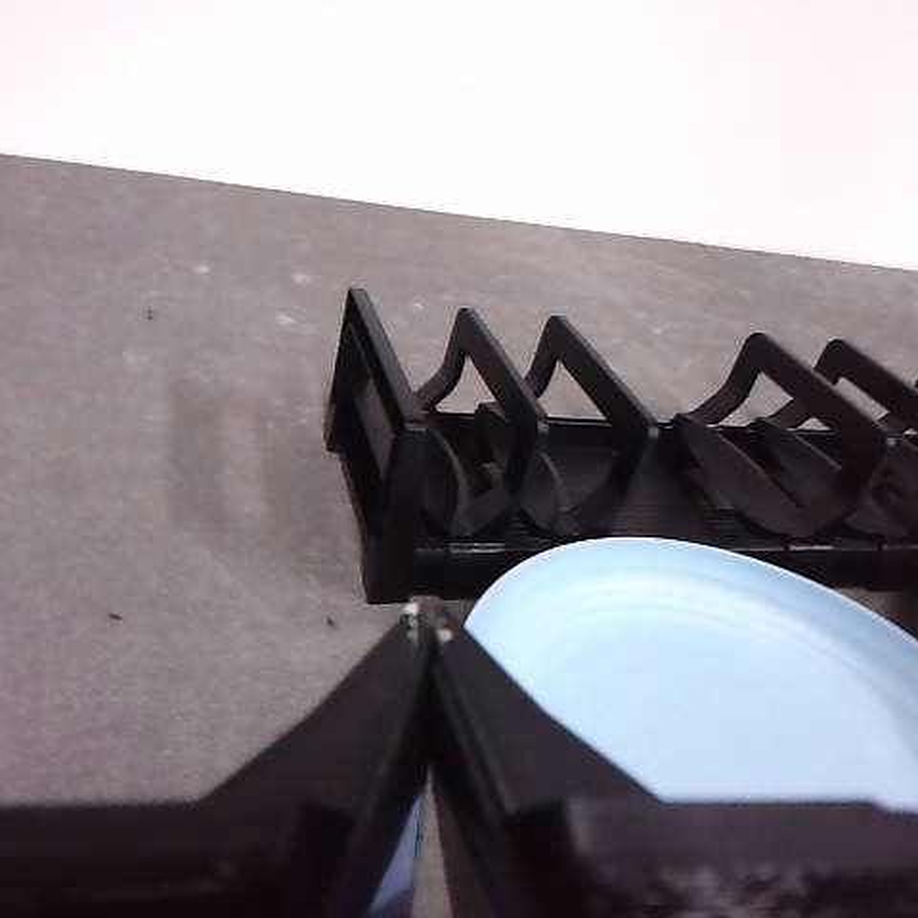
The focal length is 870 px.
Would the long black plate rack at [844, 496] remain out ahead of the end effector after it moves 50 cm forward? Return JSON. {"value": false}
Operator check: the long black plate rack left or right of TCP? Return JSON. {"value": "right"}
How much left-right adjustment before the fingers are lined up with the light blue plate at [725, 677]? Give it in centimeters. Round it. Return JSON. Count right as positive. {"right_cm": 11}
